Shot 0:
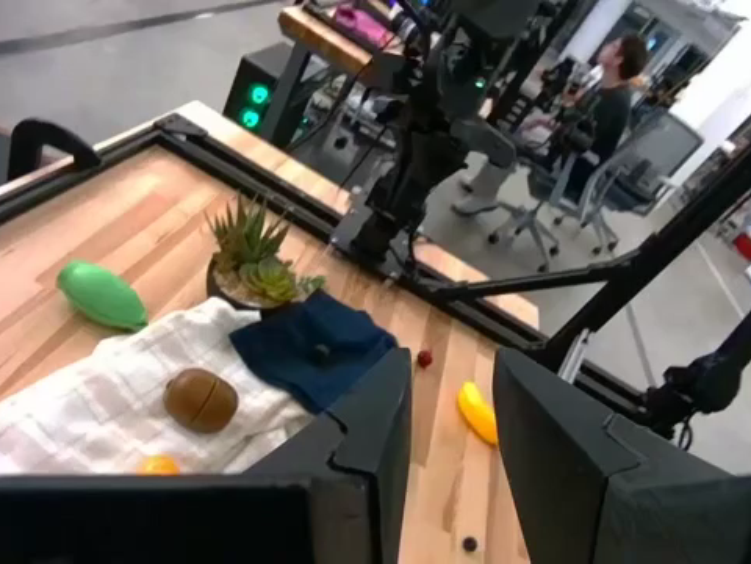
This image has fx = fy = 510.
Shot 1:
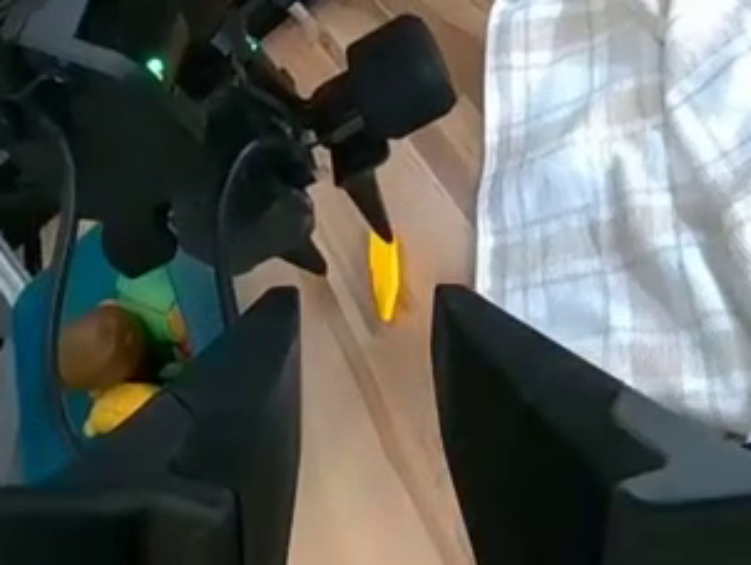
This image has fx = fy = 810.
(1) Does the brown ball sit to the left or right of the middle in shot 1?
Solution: Left
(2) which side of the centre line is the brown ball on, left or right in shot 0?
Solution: Left
